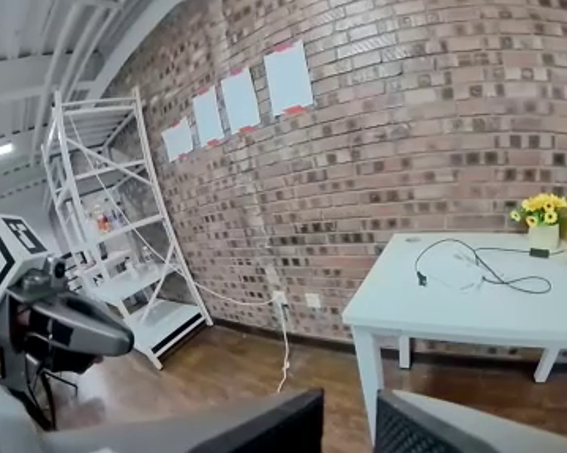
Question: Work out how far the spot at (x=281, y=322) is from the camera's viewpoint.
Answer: 1.51 metres.

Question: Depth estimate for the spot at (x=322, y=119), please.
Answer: 0.99 metres.

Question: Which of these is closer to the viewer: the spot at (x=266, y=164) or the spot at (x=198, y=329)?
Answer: The spot at (x=266, y=164).

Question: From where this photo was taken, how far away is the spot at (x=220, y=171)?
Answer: 1.43 metres.

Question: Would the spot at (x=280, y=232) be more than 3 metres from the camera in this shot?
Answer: No.

